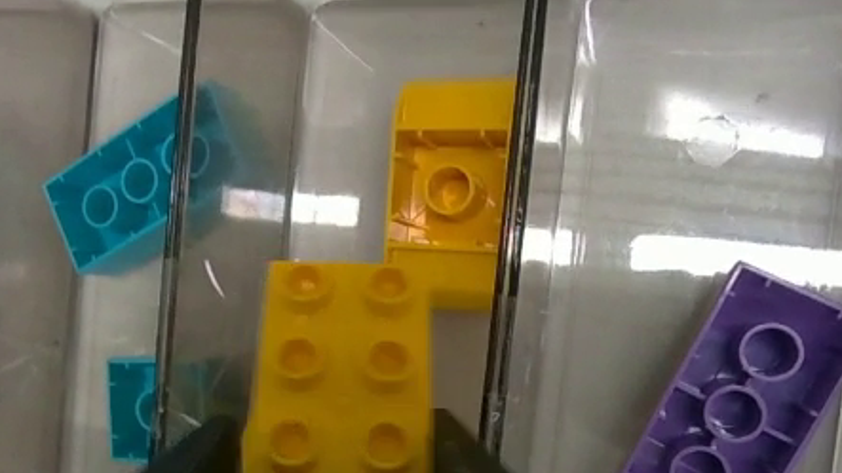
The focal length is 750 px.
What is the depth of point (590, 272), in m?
0.20
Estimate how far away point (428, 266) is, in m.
0.19
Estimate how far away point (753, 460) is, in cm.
17.0
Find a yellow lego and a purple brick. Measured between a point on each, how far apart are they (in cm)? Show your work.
Yellow lego: pixel (453, 124), depth ≈ 18.8 cm
Purple brick: pixel (778, 348), depth ≈ 16.8 cm
Difference in the image plane ≈ 9.0 cm
Depth difference = 18.8 − 16.8 = 2.0 cm
Distance = √(difference in the image plane² + depth difference²) = √(9.0² + 2.0²) = 9.2 cm
